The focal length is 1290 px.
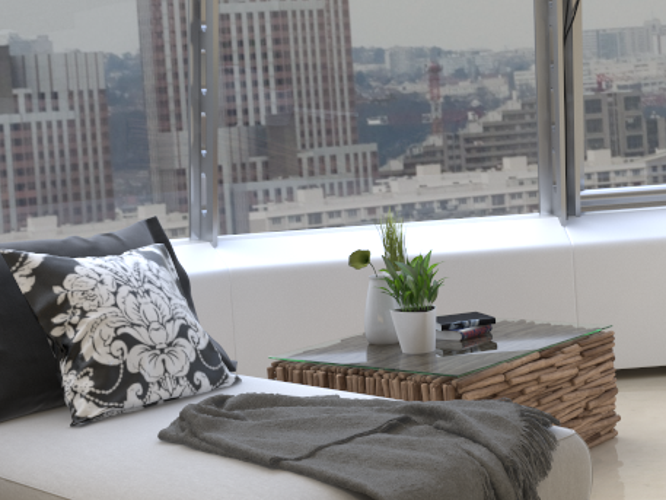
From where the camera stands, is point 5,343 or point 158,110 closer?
point 5,343

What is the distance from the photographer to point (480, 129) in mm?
6128

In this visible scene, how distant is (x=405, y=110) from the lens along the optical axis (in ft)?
20.0

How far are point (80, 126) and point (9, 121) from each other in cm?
32

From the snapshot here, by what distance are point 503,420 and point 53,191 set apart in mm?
3172

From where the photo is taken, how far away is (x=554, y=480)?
3286 millimetres

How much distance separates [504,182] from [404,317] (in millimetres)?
1835

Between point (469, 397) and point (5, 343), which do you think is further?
point (469, 397)

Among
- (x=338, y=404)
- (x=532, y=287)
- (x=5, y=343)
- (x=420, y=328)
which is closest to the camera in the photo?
(x=338, y=404)

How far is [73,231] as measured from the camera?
19.6 feet

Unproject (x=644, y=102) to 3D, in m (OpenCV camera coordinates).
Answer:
(1.49, -0.70, 6.08)

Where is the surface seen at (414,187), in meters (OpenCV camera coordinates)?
(0.40, -0.30, 6.24)

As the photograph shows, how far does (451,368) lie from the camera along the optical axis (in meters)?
4.28

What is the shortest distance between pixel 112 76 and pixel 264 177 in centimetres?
89

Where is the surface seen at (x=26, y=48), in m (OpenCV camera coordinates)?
(-1.31, -0.86, 5.56)

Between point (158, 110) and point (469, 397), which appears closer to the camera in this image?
point (469, 397)

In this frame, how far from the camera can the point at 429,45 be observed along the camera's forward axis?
5.97m

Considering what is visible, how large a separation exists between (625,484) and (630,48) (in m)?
2.45

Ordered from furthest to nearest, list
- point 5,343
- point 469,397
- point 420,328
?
point 420,328 → point 469,397 → point 5,343

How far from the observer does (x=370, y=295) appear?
4.82 m

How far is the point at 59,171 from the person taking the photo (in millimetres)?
5836

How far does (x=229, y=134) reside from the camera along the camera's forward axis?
614 centimetres

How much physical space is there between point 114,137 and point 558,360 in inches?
95.3
